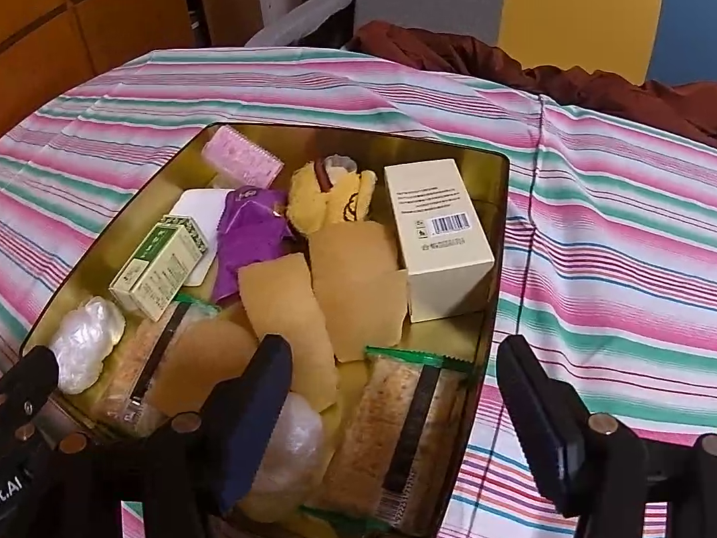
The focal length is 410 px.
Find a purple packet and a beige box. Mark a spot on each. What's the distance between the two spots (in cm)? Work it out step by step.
Purple packet: pixel (251, 230), depth ~ 27.9 cm
Beige box: pixel (448, 254), depth ~ 22.8 cm
Offset in the image plane ~ 13.1 cm
Depth offset = 27.9 - 22.8 = 5.1 cm
Straight-line distance = sqrt(offset in the image plane**2 + depth offset**2) = sqrt(13.1**2 + 5.1**2) = 14.1 cm
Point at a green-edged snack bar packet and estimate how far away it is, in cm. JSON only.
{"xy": [385, 475], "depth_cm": 16.6}
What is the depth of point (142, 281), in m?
0.218
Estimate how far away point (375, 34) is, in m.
0.560
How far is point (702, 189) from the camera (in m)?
0.352
